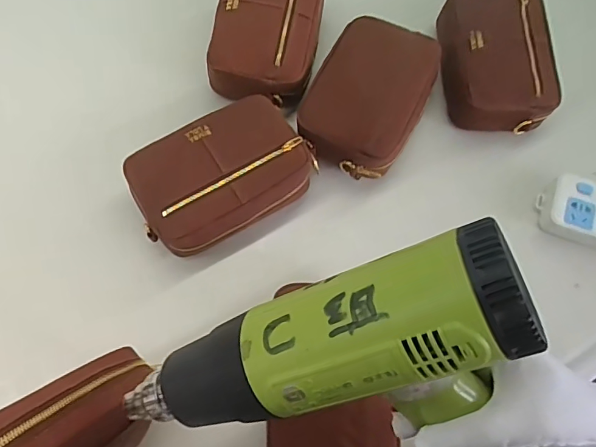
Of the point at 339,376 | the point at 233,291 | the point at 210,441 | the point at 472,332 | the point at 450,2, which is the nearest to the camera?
the point at 472,332

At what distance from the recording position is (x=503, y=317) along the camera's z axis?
0.674 feet

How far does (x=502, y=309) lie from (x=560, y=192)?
0.403 metres

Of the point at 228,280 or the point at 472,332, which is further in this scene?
the point at 228,280

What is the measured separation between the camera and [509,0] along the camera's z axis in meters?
0.586

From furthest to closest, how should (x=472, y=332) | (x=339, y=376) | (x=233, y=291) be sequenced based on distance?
1. (x=233, y=291)
2. (x=339, y=376)
3. (x=472, y=332)

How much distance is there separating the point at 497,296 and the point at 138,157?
42.2 cm

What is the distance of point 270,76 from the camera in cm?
55.4

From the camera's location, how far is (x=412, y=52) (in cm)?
55.7

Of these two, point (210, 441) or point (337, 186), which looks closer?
point (210, 441)

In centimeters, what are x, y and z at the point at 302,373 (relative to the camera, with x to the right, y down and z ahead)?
(0.2, 8.0, 24.5)

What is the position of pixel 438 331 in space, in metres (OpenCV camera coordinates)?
(0.065, 0.050, 0.215)

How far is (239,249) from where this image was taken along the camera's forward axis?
1.785ft

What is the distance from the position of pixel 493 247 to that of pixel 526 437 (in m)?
0.120

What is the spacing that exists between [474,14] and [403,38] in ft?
0.310

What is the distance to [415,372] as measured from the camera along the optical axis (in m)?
0.228

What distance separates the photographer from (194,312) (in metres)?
0.541

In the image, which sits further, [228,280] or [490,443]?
[228,280]

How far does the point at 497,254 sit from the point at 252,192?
33.0cm

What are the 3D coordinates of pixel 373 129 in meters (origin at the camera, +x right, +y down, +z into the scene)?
(0.084, -0.105, 0.534)

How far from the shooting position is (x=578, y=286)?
1.767 feet

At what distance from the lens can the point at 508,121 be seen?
0.563 metres

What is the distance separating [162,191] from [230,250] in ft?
0.334
